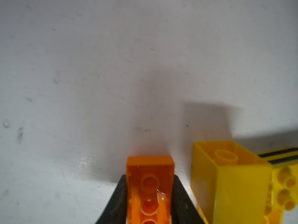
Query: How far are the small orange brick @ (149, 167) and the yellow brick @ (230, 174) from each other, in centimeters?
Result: Just about 4.5 centimeters.
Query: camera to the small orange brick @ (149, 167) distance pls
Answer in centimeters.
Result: 8.2 centimeters from the camera.
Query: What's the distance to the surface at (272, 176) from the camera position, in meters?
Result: 0.086 meters or so.
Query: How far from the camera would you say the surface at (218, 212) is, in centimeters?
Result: It's about 7.2 centimeters away.
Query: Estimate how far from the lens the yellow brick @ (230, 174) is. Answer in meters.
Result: Its depth is about 0.069 meters.
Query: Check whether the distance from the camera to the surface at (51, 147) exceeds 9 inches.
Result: no
